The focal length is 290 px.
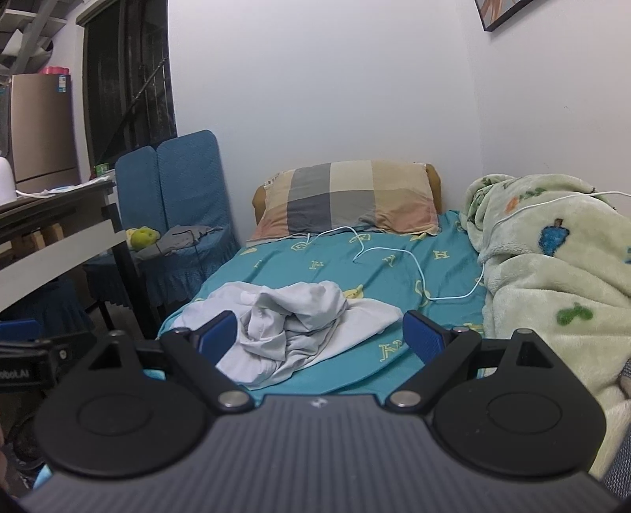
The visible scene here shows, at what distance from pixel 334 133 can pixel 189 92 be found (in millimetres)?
819

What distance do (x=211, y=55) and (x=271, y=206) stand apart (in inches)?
35.86

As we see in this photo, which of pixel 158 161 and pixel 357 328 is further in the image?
pixel 158 161

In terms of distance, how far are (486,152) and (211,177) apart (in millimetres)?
1357

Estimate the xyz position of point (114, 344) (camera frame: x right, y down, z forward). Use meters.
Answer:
(-0.067, 0.033, 0.074)

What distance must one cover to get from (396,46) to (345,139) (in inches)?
21.22

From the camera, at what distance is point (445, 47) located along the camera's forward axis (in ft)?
3.571

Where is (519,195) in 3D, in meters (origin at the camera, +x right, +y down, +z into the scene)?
(0.375, -0.091, 0.456)

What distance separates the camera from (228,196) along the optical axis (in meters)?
1.465

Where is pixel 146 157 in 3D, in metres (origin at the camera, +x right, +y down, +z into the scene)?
(-0.925, -0.460, 1.327)

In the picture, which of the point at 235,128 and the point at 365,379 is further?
the point at 235,128

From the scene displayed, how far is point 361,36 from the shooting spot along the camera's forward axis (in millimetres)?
1130

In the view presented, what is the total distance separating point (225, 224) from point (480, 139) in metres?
1.341

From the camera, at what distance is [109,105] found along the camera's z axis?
1.441 m

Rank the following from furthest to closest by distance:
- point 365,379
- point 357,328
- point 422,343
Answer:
point 357,328, point 365,379, point 422,343

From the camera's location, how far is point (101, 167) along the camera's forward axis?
1510 mm

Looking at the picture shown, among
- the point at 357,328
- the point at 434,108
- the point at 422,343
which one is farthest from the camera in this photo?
the point at 434,108

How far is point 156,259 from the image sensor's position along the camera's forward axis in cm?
107.2

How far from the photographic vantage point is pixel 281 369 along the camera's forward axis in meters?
0.391

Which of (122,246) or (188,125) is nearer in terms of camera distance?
(122,246)

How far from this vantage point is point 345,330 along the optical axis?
47.0cm

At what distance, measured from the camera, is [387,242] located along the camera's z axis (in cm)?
88.8

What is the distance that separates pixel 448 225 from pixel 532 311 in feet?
2.457
